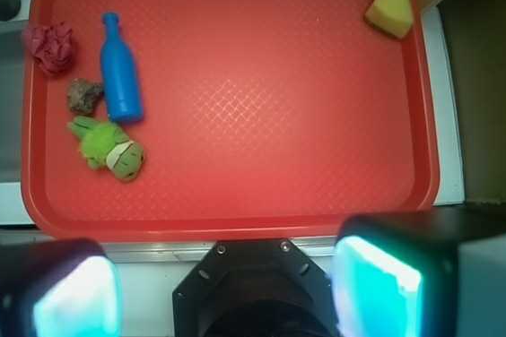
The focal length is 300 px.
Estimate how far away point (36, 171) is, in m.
0.29
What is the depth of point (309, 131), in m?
0.30
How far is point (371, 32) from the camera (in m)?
0.31
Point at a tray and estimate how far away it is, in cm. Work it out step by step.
Location: (253, 95)
Endpoints: (25, 96), (430, 90)
Apparent span = sqrt((430 - 25)^2 + (96 - 90)^2) = 405 px
True span: about 41.3 cm
Distance = focal length * true span / apparent span = 300 * 41.3 / 405 = 30.6 cm
